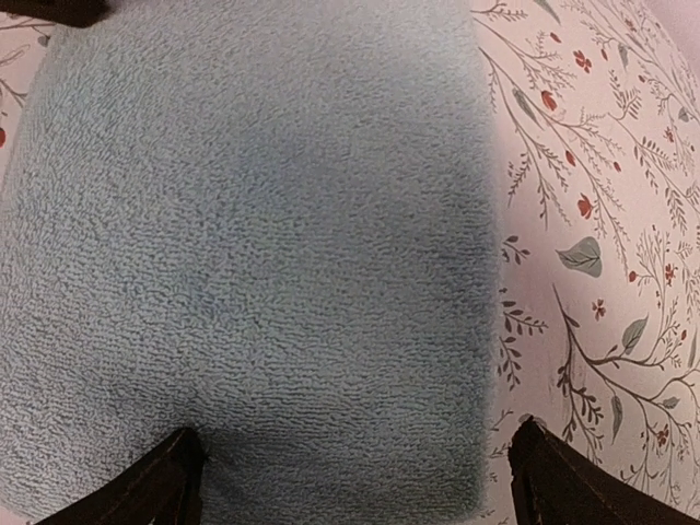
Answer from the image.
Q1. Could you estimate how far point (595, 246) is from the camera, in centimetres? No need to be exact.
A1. 15cm

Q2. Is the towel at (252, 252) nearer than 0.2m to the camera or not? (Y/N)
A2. Y

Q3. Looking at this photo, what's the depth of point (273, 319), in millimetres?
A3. 103mm

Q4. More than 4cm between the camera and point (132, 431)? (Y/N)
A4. Y

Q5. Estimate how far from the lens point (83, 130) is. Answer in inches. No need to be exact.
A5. 4in

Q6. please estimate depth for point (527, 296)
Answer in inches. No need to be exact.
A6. 5in

